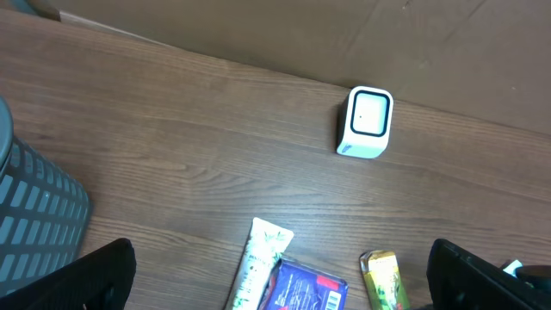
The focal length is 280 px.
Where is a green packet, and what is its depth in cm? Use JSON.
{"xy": [377, 262], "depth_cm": 47.1}
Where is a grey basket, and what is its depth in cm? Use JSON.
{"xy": [45, 201], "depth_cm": 33.3}
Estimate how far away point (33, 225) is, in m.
0.32
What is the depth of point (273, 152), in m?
0.57
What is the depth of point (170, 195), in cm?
51.2
